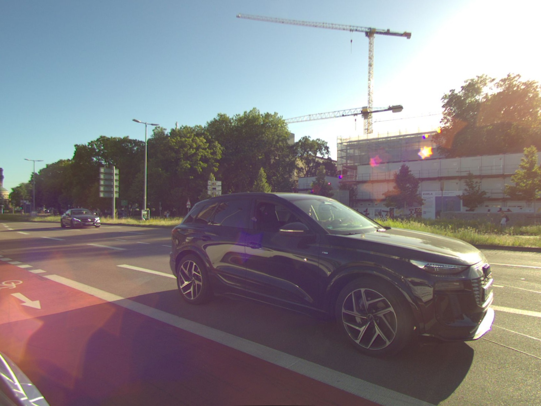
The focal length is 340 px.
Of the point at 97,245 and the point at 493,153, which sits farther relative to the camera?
the point at 493,153

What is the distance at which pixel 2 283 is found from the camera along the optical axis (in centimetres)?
701

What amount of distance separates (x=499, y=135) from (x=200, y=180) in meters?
50.5

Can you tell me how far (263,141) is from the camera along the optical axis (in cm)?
7865

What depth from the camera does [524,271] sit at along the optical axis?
718 cm

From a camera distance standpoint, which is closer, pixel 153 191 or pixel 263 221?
pixel 263 221

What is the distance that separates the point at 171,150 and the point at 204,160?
6622 mm

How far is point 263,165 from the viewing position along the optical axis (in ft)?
259

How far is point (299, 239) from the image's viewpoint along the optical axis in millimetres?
3844

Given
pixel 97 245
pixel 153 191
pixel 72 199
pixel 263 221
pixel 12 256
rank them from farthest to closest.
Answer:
pixel 72 199
pixel 153 191
pixel 97 245
pixel 12 256
pixel 263 221

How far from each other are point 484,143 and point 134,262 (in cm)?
5214

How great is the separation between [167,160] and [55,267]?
5721 cm

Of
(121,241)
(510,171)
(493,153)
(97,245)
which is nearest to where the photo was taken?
(97,245)

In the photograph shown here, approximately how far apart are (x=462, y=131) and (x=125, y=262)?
185ft

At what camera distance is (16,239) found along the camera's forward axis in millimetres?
17654

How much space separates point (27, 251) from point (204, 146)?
182ft

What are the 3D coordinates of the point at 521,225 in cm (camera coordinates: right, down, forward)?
(1832, 159, 2433)

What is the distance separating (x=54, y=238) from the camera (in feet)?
58.7

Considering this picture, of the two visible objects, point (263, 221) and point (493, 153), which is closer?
point (263, 221)

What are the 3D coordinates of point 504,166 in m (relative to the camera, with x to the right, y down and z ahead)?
(28.96, -4.42, 41.26)

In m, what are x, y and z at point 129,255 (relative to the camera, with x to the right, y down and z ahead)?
(-4.36, 1.59, 10.51)

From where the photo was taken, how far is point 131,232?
2132 centimetres

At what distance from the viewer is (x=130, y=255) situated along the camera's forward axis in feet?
35.8
